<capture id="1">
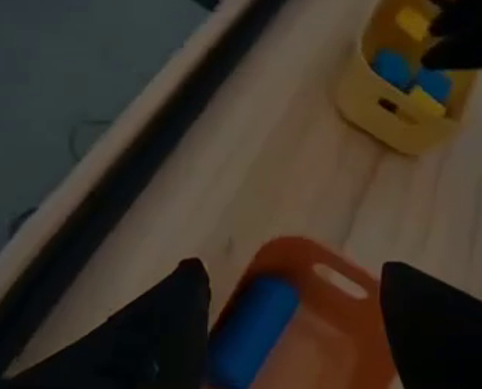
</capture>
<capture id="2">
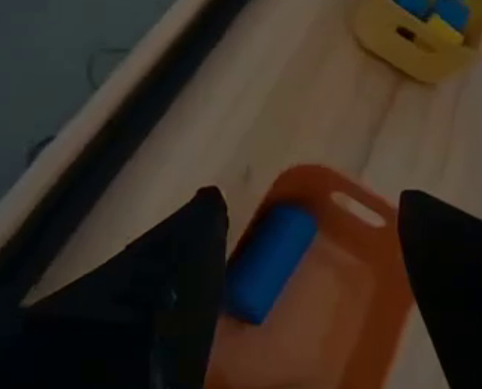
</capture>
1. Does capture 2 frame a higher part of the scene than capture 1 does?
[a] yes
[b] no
b
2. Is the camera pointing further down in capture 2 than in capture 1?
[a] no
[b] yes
b
